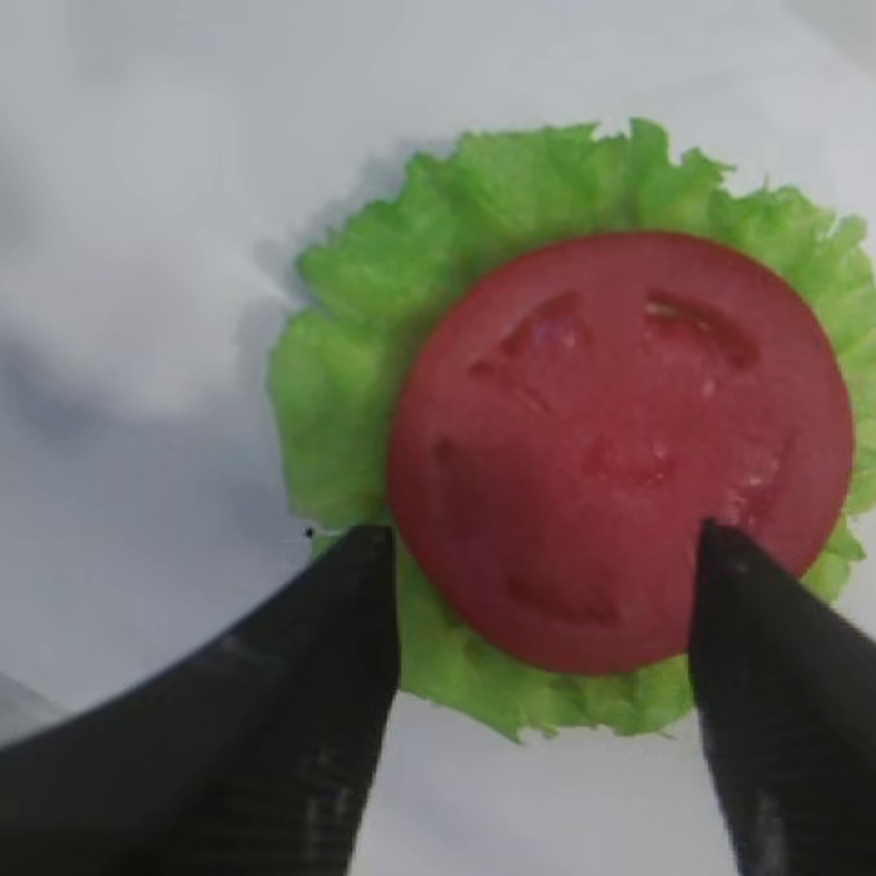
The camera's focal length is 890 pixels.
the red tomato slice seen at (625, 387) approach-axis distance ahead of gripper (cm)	4.2
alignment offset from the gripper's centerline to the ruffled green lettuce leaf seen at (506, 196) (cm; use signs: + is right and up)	[-0.7, 4.4]
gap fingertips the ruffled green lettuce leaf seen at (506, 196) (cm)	7.8
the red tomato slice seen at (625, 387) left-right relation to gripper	right
